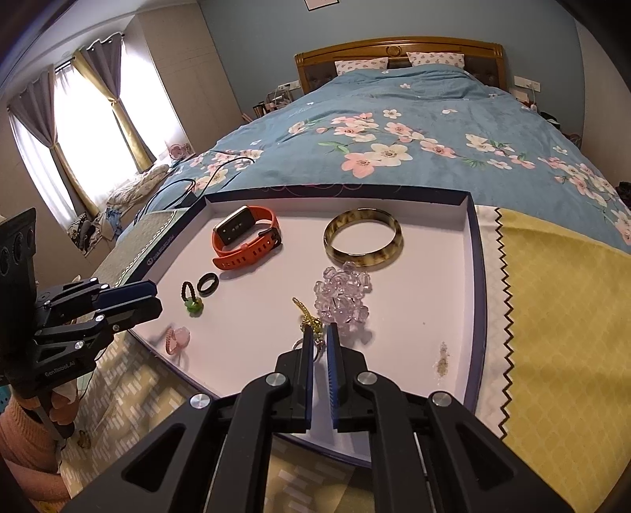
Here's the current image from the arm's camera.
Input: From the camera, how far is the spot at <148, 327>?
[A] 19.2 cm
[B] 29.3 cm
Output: A
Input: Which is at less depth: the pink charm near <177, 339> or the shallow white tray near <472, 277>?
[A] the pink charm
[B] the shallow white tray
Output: B
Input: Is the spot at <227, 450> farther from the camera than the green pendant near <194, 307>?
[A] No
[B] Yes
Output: A
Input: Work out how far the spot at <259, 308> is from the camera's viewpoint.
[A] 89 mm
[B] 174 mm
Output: B
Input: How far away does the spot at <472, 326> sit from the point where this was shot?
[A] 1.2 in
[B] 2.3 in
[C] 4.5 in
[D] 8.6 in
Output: C
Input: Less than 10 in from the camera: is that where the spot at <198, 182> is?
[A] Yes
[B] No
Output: B
